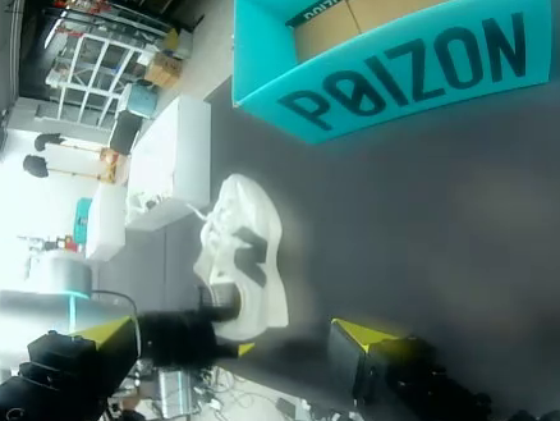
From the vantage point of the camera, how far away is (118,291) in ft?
3.670

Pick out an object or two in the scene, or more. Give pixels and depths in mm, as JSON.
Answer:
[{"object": "shoe", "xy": [244, 243], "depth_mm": 417}, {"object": "shoebox", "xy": [398, 58], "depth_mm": 218}]

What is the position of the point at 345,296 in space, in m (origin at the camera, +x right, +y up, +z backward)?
(0.093, -0.115, -0.352)

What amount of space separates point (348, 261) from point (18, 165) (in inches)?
199.56

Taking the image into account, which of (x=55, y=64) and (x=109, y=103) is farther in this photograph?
(x=109, y=103)

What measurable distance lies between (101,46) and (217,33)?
203.5 cm

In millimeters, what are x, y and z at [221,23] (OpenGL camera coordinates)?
(-537, 2047, -2386)

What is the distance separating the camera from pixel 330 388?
13.12 inches

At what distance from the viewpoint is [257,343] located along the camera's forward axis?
44.6 cm

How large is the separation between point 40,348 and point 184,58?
11.707 feet

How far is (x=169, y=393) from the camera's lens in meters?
1.599

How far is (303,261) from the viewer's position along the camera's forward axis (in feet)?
1.350

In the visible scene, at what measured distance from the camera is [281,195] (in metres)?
0.464

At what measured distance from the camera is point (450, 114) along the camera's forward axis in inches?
10.99

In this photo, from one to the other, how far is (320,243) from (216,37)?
9.315ft

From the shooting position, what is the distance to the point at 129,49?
2.606m

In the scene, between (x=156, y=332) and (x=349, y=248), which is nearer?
(x=156, y=332)

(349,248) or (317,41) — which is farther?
(317,41)
